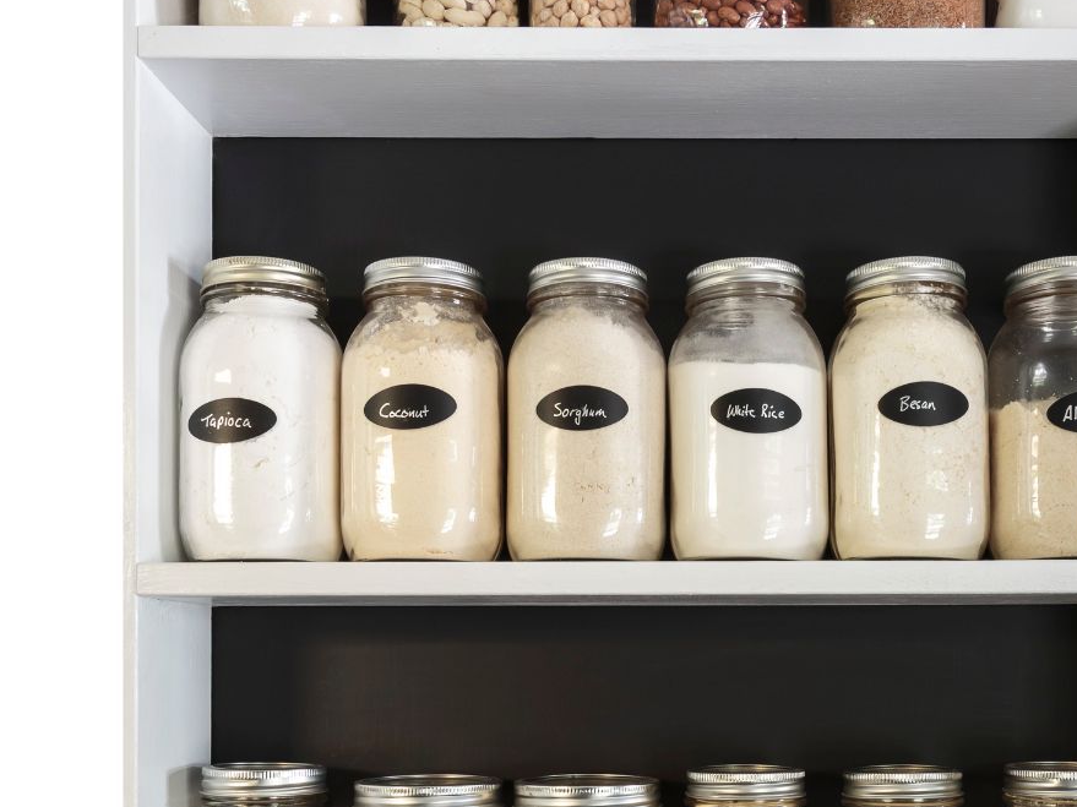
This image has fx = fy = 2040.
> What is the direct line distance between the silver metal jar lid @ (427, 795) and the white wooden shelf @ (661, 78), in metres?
Close to 0.53 m.
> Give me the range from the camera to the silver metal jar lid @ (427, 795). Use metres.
It's roughly 1.42 m from the lens.
